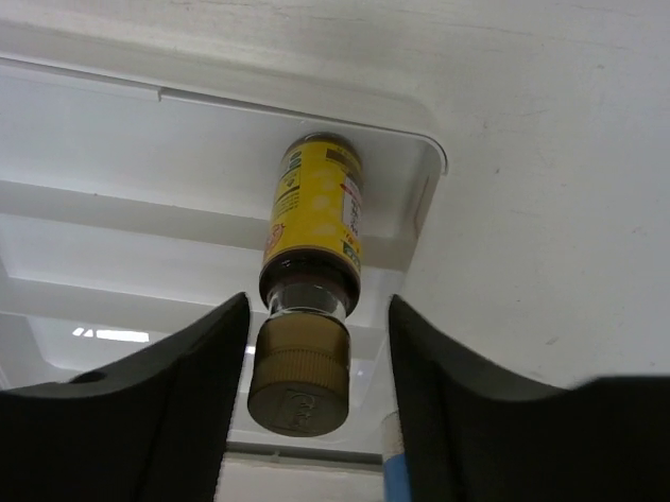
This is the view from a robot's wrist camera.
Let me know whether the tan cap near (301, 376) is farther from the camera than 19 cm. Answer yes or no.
No.

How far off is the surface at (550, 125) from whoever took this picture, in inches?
Around 8.7 in.

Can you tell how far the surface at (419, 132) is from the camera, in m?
I'd say 0.184 m.

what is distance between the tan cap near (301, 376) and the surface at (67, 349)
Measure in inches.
About 12.4 in, straight-line.

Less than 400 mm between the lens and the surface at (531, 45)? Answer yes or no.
Yes.

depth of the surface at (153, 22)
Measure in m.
Estimated at 0.201 m.

